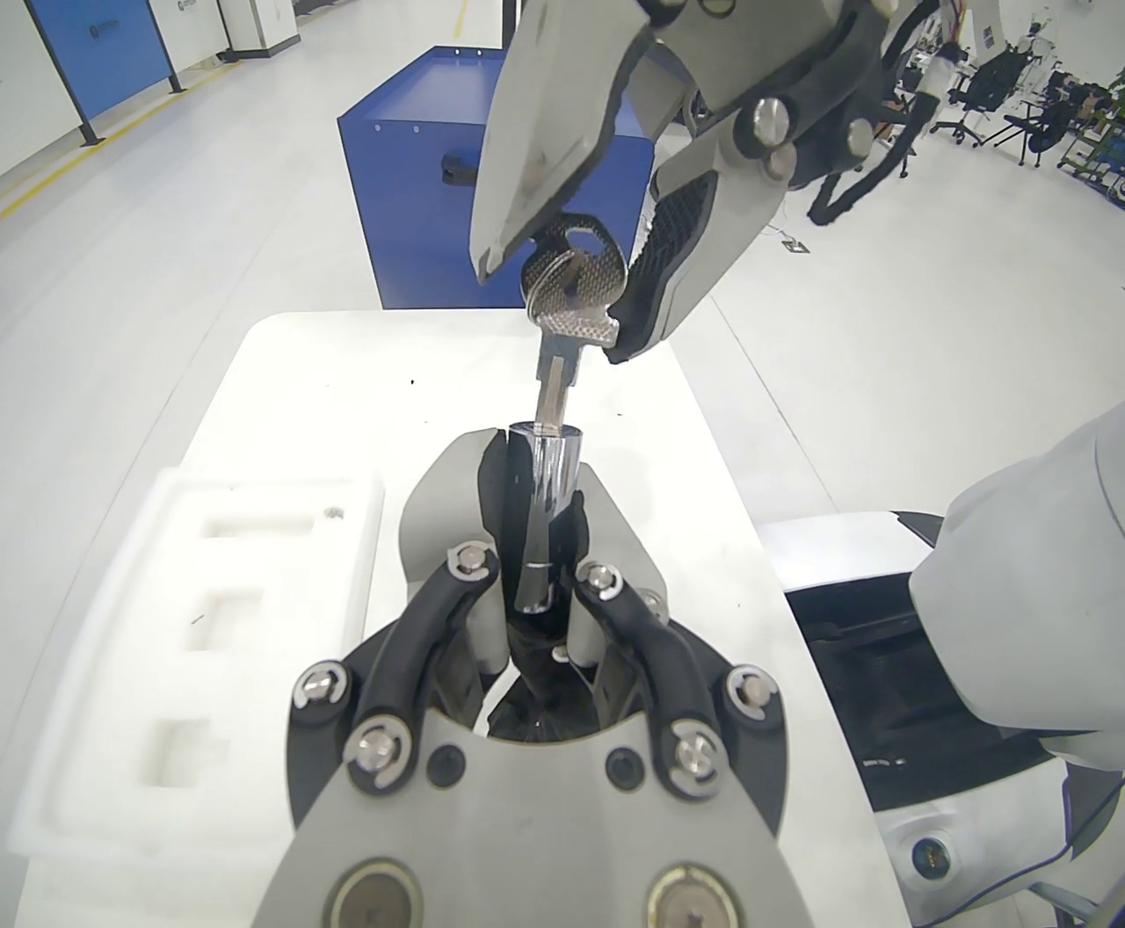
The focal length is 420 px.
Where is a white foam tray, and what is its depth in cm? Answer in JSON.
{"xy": [232, 584], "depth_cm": 33.5}
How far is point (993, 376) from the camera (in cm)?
165.1
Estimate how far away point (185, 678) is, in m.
0.29
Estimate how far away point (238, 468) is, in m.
0.43
